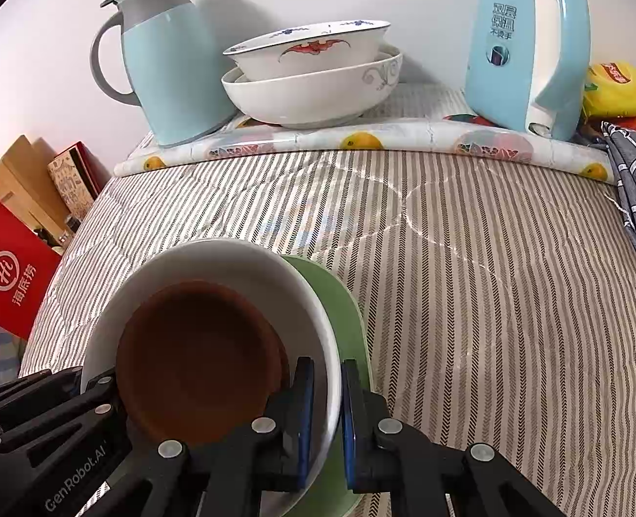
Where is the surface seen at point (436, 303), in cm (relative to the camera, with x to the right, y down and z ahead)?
(7.2, 2.6, 17.2)

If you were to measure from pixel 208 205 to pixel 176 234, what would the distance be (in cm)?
4.0

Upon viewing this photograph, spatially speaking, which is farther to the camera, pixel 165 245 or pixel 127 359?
pixel 165 245

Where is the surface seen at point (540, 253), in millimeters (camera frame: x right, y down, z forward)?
(164, -9, 178)

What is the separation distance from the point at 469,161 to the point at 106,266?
36.7cm

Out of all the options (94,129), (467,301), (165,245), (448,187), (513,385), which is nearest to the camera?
(513,385)

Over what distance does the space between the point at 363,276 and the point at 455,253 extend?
0.066 m

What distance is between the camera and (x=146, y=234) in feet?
0.864

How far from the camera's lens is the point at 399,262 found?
0.193 metres

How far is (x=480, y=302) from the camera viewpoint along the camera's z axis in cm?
16.6

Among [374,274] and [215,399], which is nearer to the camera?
[215,399]

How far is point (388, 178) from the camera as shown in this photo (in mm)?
242

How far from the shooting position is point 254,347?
11.4 centimetres

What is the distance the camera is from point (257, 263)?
12.3 cm

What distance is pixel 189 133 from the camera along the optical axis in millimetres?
338

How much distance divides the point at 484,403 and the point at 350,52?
0.943 feet

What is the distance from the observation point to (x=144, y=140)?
0.406 meters
